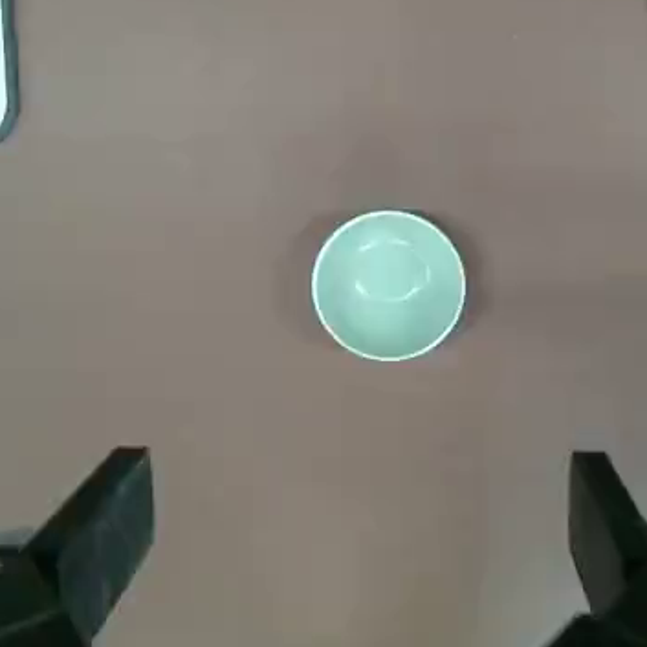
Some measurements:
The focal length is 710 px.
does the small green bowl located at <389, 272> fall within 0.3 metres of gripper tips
No.

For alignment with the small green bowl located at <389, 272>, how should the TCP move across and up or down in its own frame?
Left: 0.010 metres / down: 0.040 metres.

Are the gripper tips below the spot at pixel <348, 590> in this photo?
No.

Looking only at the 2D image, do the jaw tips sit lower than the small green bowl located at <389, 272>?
Yes.

